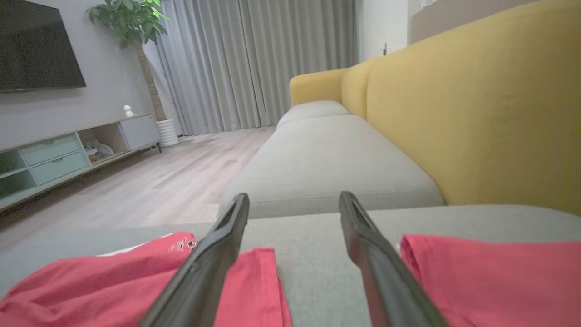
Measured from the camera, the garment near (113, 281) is 0.8 ft away.
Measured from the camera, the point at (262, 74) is 10.8 ft away.
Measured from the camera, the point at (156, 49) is 10.7 ft away.
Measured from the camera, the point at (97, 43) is 7.7 ft away.
